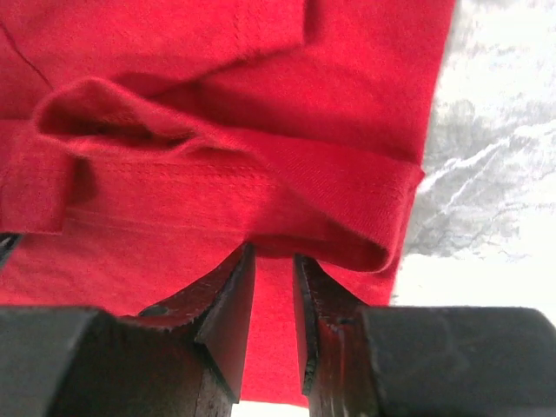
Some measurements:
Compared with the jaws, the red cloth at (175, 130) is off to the left.
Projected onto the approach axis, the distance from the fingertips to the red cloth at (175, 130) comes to 2.0 cm.
